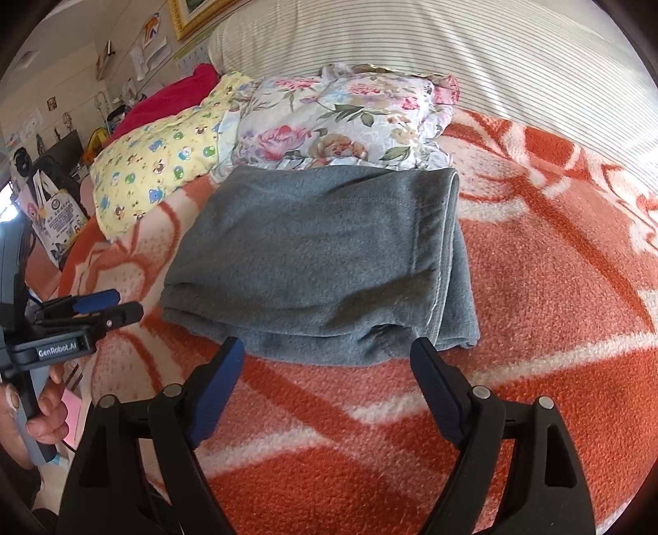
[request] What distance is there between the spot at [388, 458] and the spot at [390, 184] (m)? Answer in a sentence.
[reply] The actual distance between the spot at [388, 458] and the spot at [390, 184] is close to 0.23 metres.
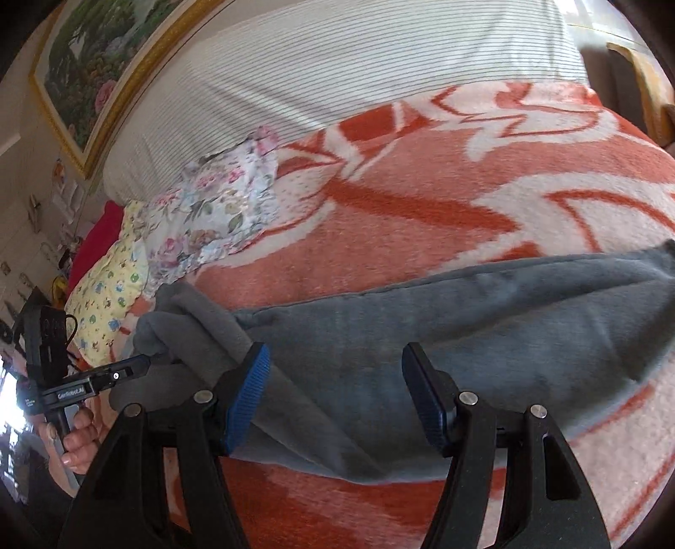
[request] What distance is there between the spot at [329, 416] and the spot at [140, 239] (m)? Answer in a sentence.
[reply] The actual distance between the spot at [329, 416] and the spot at [140, 239] is close to 0.71 metres.
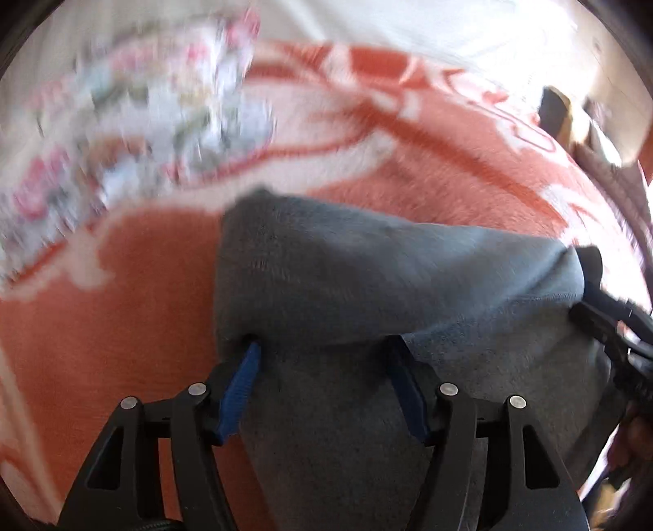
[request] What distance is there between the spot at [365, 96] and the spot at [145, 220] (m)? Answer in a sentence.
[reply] The actual distance between the spot at [365, 96] and the spot at [145, 220] is close to 0.30 metres.
